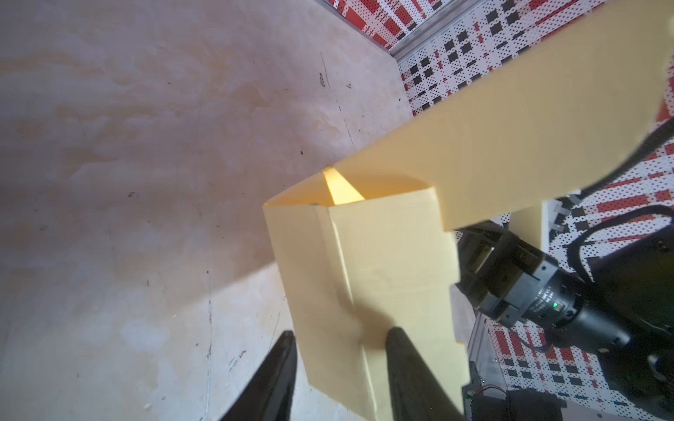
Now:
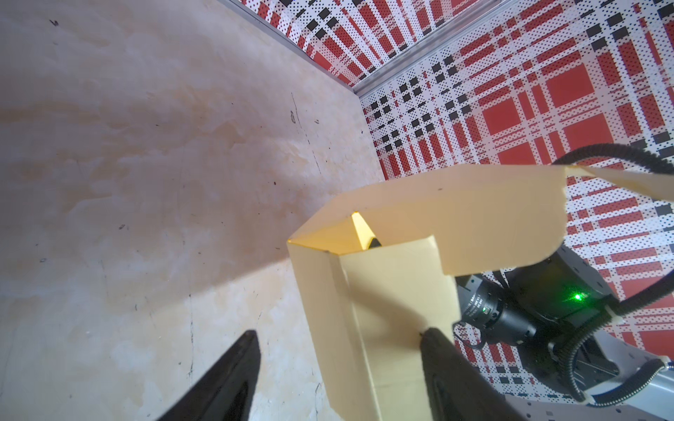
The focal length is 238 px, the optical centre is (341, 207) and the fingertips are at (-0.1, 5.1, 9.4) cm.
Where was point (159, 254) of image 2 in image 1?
[172, 225]
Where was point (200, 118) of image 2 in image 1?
[217, 77]
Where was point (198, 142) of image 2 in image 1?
[216, 104]
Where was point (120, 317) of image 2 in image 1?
[130, 293]
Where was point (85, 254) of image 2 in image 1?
[90, 222]
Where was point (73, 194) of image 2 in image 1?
[75, 156]
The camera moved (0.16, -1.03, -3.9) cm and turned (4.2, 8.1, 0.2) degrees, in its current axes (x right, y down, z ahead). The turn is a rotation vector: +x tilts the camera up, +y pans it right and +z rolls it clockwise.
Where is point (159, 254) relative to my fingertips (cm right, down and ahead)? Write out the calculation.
Same point in image 1: (172, 225)
Lens distortion: small
With the camera's turn undone = (172, 225) rotated by (-4.2, -8.1, -0.2) degrees = (113, 247)
Disparity in x = 113 - 159 = -46 px
Pixels from centre = 113 - 341 = -228 px
Depth = (focal length * move right - pixels from centre * move ahead) / disparity = (238 * 0.16 - (-228) * (-3.9)) / (-46) = (38.08 - 889.2) / (-46) = -851.12 / (-46) = 18.5 cm
Right of the camera ~ -14.3 cm
Down from the camera ~ 3.4 cm
From the fingertips = (right, down, depth) - fingertips = (-14.3, 3.4, 18.5) - (-0.1, 5.1, 9.4) = (-14.2, -1.7, 9.1) cm
Is that point where the fingertips would close? no
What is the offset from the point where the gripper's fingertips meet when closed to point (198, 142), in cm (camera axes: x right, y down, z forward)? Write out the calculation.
Same point in image 1: (216, 104)
Lens distortion: small
With the camera's turn undone = (216, 104) rotated by (-4.2, -8.1, -0.2) degrees = (174, 117)
Disparity in y = 117 - 142 = -25 px
Pixels from centre = 117 - 207 = -90 px
Depth = (focal length * move down - pixels from centre * move ahead) / disparity = (238 * (-1.03) - (-90) * (-3.9)) / (-25) = (-245.14 - 351) / (-25) = -596.14 / (-25) = 23.8 cm
Right of the camera ~ -14.4 cm
Down from the camera ~ -6.1 cm
From the fingertips = (right, down, depth) - fingertips = (-14.4, -6.1, 23.8) - (-0.1, 5.1, 9.4) = (-14.3, -11.2, 14.4) cm
Is that point where the fingertips would close? no
